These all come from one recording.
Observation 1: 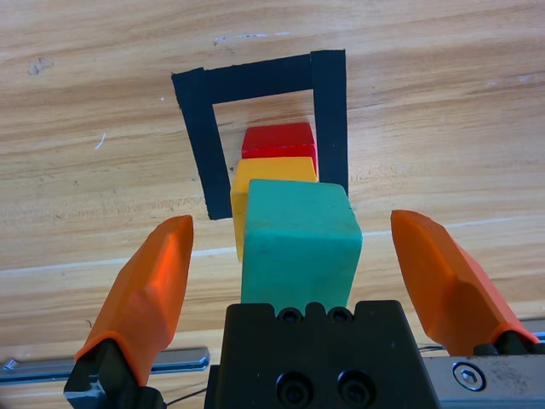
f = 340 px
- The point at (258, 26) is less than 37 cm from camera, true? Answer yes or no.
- Yes
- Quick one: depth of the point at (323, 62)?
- 19.4 cm
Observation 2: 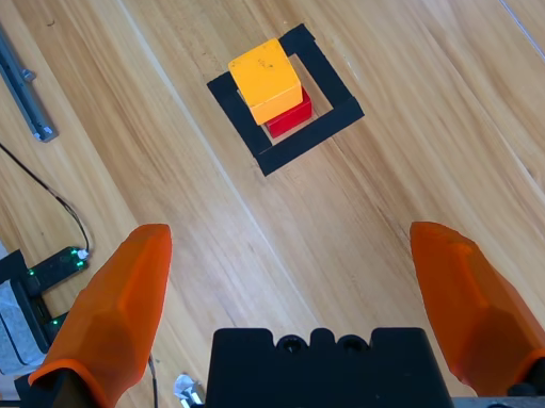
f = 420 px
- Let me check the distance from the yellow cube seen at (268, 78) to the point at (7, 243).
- 28.7 cm
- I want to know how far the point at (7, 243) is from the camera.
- 38.4 cm
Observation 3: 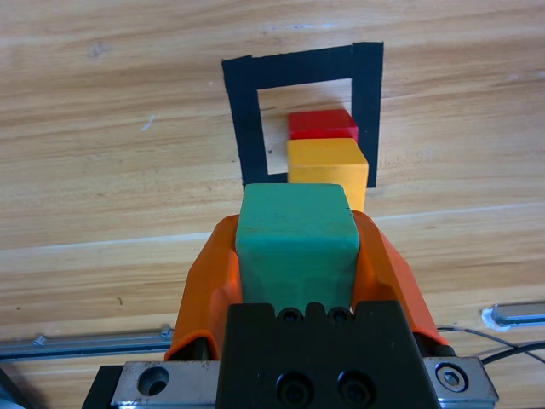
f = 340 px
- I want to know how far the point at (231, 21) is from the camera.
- 20.2 cm
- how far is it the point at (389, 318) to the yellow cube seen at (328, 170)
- 10.0 cm
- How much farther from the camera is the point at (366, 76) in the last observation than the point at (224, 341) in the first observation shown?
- 14.6 cm
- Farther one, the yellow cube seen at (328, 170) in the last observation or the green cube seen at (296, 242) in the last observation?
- The yellow cube
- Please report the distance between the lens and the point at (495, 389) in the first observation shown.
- 6.6 cm
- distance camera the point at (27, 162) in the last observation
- 24.9 cm
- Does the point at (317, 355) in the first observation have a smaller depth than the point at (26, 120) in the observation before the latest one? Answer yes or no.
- Yes
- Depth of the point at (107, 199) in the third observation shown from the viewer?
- 26.5 cm
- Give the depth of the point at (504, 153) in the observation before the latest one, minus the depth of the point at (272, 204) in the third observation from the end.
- 22.7 cm
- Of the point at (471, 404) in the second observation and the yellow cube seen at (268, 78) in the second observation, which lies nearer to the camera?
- The point at (471, 404) in the second observation
